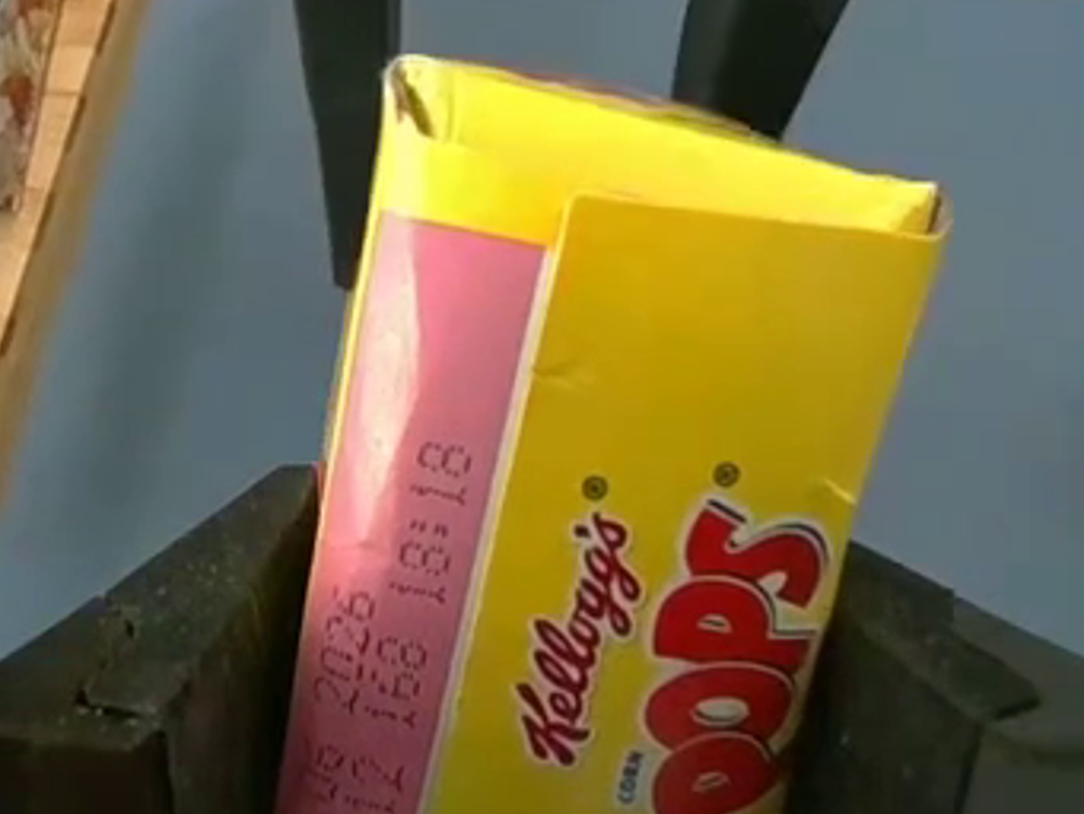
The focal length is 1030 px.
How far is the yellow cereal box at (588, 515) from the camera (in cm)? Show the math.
Real size ≈ 3.8 cm
Opposite edges: (322, 469), (842, 560)
Size in the image = √((842 - 322)² + (560 - 469)²) = 528 px
Depth = focal length × real size / size in the image = 1030 × 3.8 / 528 = 7.4 cm
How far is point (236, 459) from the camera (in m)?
0.405
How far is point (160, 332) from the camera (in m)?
0.426
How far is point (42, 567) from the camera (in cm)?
40.8
